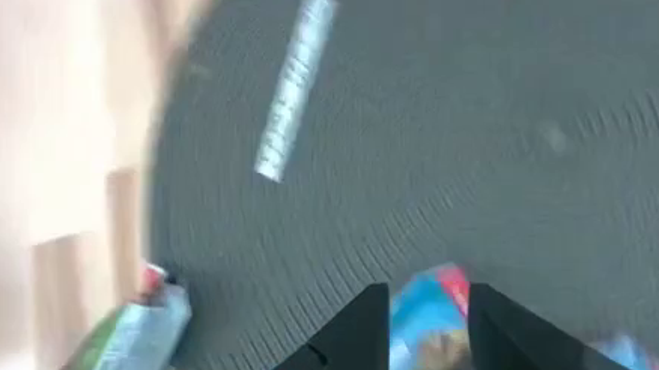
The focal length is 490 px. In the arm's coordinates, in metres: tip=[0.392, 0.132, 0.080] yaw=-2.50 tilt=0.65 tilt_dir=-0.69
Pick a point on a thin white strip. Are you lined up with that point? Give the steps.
Thin white strip: at (315, 14)
Where the gripper would land if it went straight down: (445, 319)
Error right in the picture: about -0.064 m
Error up in the picture: about 0.155 m
Picture right, in the arm's axes = (cos(yaw), sin(yaw)) = (cos(-2.50), sin(-2.50)) = (-0.801, -0.598)
Picture up, in the arm's axes = (-sin(yaw), cos(yaw)) = (0.598, -0.801)
Move = error right * picture right + error up * picture up = -0.064 * (-0.801, -0.598) + 0.155 * (0.598, -0.801) = (0.144, -0.086) m
Goal = tip + move = (0.392, 0.132) + (0.144, -0.086) = (0.536, 0.046) m
Distance to move = sqrt(0.144^2 + (-0.086)^2) = 0.168 m
Lined up (within 0.02 m)? 0.168 >= 0.02, so no
